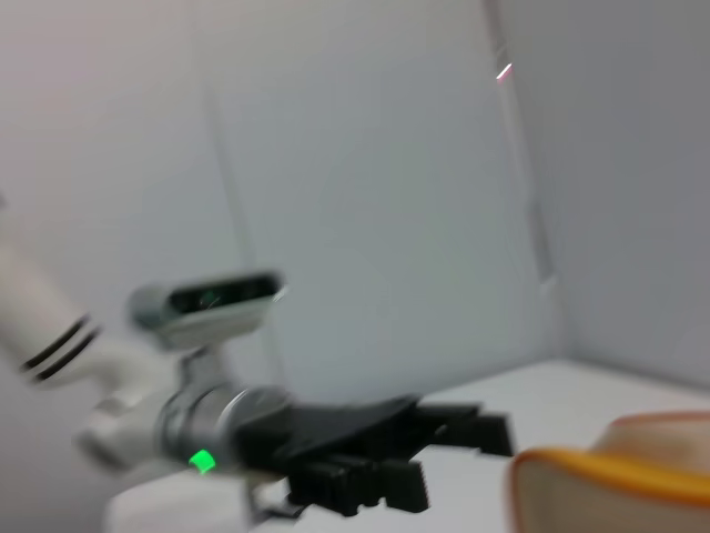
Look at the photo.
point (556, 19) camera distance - 80.2 cm.
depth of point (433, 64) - 93.8 cm.
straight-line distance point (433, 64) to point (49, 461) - 71.1 cm.
